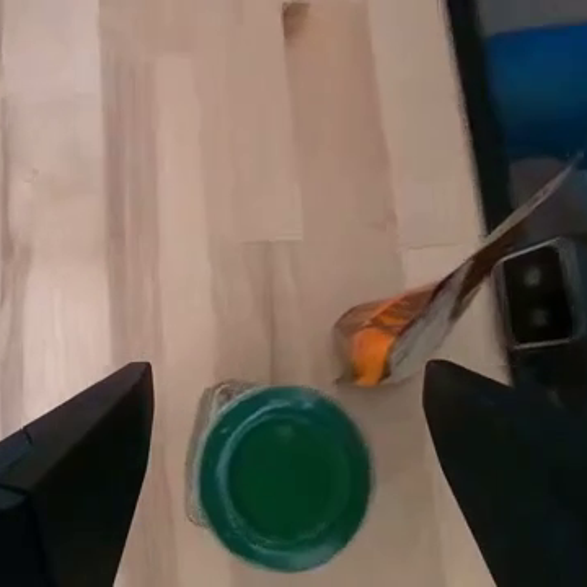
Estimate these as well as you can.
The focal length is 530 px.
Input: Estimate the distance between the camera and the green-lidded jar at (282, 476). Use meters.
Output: About 0.123 m from the camera.
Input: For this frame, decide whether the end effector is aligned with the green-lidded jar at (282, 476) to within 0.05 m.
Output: Yes.
